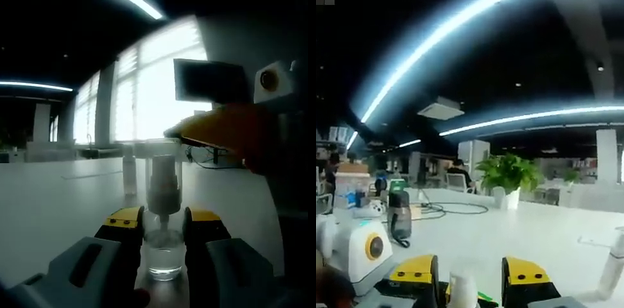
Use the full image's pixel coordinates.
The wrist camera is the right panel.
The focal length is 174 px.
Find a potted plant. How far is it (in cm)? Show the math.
Location: (509, 171)
Edges: (492, 189), (529, 162)
Size in the image = sqrt((529 - 492)^2 + (189 - 162)^2) = 46 px
Physical size ≈ 25.9 cm
Depth = focal length * physical size / size in the image = 174 * 25.9 / 46 = 98.0 cm
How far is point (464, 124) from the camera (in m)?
4.757
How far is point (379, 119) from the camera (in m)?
4.436
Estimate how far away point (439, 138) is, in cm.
550.3
